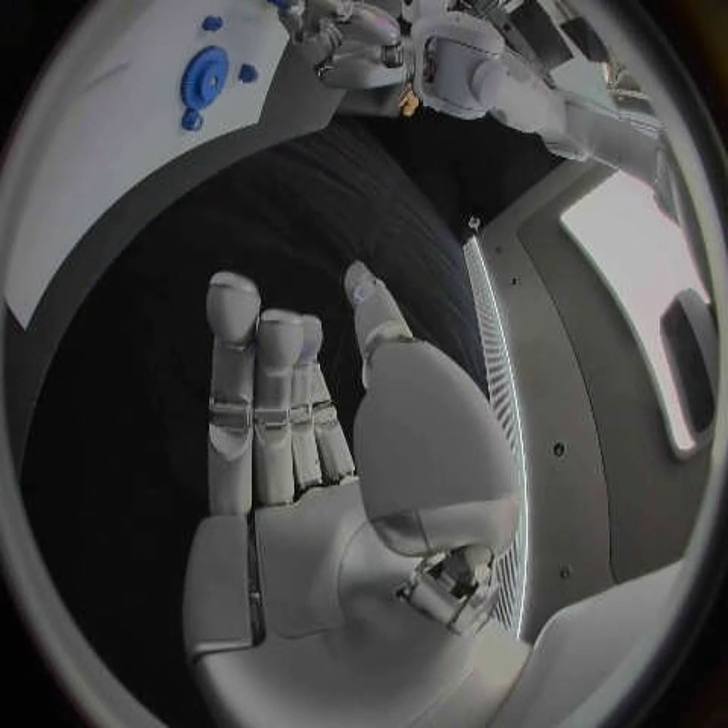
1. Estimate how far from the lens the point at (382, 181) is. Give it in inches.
60 inches
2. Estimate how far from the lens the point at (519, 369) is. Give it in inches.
55 inches
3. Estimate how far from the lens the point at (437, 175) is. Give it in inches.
79 inches
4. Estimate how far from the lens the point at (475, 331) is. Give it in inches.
72 inches
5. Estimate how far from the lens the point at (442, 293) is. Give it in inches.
62 inches
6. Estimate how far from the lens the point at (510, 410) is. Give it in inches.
53 inches
